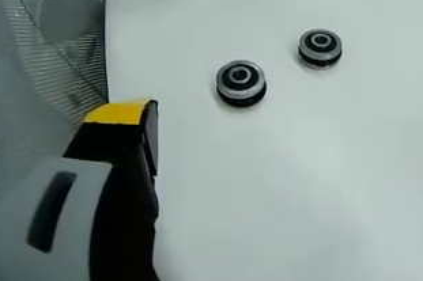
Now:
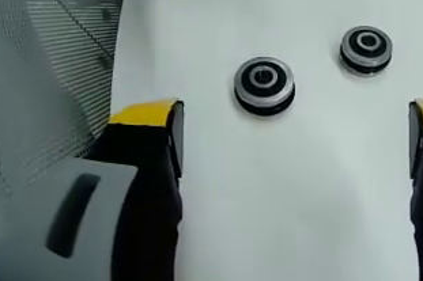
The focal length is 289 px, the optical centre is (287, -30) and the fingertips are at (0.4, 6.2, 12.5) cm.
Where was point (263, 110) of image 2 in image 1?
[242, 101]
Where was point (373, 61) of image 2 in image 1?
[326, 55]
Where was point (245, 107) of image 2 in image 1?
[227, 101]
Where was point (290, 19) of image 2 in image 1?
[253, 28]
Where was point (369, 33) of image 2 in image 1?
[321, 34]
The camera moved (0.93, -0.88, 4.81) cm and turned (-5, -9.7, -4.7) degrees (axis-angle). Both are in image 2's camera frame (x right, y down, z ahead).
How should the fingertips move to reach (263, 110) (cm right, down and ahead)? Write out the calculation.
Match in image 1: (242, 101)
Lens distortion: large, but it has little effect on this depth
With the camera's turn undone = (242, 101) rotated by (5, 9.7, 4.7) degrees = (283, 68)
Disparity in y = 68 - 110 = -42 px
Pixels from centre = 68 - (-30) = 98 px
Depth = (focal length * move down - pixels from centre * move ahead) / disparity = (289 * (-0.88) - 98 * 4.81) / (-42) = (-254.32 - 471.38) / (-42) = -725.7 / (-42) = 17.3 cm
Right of the camera ≈ -1.6 cm
Down from the camera ≈ 9.2 cm
From the fingertips = (right, down, depth) - fingertips = (-1.6, 9.2, 17.3) - (0.4, 6.2, 12.5) = (-2.0, 3.0, 4.8) cm
Between the fingers? no
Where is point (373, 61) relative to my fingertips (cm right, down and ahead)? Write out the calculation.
Match in image 1: (326, 55)
Lens distortion: too large to triangulate
Depth ≈ 20.5 cm
Right of the camera ≈ 6.5 cm
Down from the camera ≈ 6.9 cm
From the fingertips = (right, down, depth) - fingertips = (6.5, 6.9, 20.5) - (0.4, 6.2, 12.5) = (6.1, 0.7, 8.0) cm
Between the fingers? no
